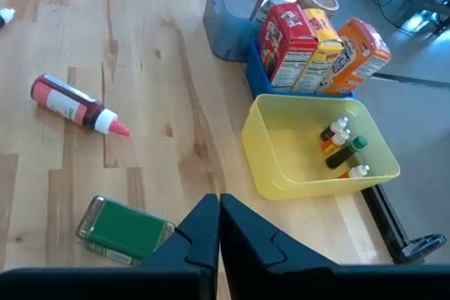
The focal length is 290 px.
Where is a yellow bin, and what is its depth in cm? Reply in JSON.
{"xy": [289, 119], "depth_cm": 42.2}
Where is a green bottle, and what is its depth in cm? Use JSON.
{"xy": [336, 159], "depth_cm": 41.7}
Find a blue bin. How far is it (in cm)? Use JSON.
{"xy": [257, 77], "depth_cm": 43.5}
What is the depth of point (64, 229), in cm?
28.7
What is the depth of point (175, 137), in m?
0.381
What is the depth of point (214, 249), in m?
0.066
